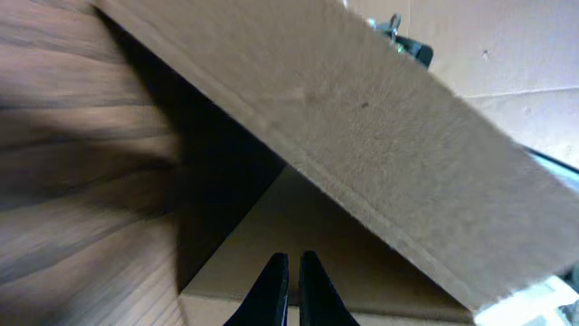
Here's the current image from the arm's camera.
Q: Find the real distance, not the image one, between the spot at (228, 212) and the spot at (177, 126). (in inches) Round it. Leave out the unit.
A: 2
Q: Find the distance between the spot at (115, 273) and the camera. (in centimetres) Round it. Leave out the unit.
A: 9
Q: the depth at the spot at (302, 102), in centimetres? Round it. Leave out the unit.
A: 7
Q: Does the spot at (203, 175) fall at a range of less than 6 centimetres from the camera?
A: no
